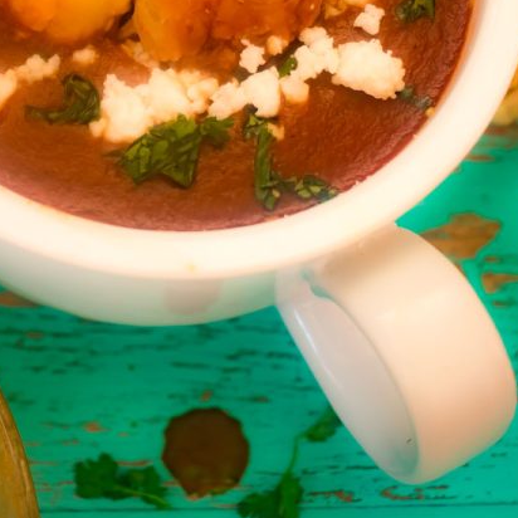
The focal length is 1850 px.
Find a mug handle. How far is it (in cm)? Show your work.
Location: (402, 352)
Opposite edges: (335, 254), (473, 455)
Size in the image = √((473 - 335)² + (455 - 254)²) = 244 px
Real size ≈ 3.9 cm
Depth = focal length × real size / size in the image = 1850 × 3.9 / 244 = 29.6 cm
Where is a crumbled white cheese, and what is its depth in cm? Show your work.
Location: (150, 102)
Opposite edges: (89, 125), (216, 81)
Size in the image = √((216 - 89)² + (125 - 81)²) = 134 px
Real size ≈ 2.2 cm
Depth = focal length × real size / size in the image = 1850 × 2.2 / 134 = 30.4 cm
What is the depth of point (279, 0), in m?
0.29
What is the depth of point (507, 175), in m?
0.37
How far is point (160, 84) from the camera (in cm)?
29.8
